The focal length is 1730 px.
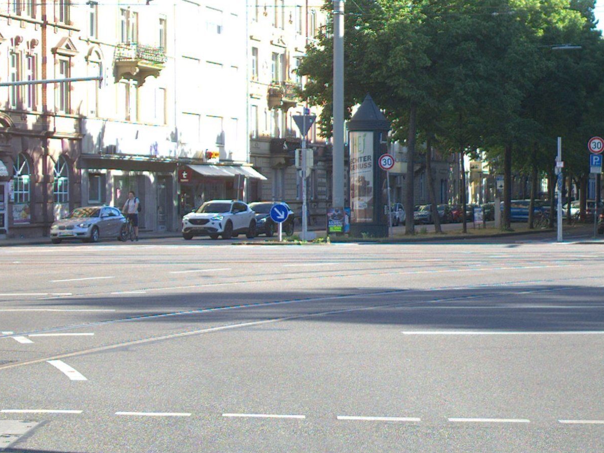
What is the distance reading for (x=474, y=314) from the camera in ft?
63.2

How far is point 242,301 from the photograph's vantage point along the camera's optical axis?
2117 centimetres

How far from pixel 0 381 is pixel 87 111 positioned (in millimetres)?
63726

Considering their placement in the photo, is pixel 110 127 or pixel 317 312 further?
pixel 110 127

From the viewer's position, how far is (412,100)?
7050cm

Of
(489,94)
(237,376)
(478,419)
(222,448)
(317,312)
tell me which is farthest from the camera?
(489,94)

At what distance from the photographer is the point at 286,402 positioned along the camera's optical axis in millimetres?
11614

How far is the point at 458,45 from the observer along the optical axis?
6826 centimetres

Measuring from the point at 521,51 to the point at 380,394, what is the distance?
58133 mm

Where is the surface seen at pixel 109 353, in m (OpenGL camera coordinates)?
(-1.65, -1.09, -14.84)

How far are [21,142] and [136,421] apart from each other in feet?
197

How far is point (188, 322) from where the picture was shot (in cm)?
1807

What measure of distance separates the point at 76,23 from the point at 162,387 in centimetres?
6347

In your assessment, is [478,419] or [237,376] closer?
[478,419]

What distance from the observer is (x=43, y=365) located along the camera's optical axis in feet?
45.4

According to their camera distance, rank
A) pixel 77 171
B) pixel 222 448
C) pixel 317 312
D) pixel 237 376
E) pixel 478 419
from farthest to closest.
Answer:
pixel 77 171 > pixel 317 312 > pixel 237 376 > pixel 478 419 > pixel 222 448

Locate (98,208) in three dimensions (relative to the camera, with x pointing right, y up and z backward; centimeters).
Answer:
(-795, 71, -6787)

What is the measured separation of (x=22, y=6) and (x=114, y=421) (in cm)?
6144

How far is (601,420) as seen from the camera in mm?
11097

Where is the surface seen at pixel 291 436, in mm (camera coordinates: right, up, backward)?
(-60, -1220, -10120)

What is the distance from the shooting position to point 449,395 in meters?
12.2

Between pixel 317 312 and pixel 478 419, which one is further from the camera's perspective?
pixel 317 312

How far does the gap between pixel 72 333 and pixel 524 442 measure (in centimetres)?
762
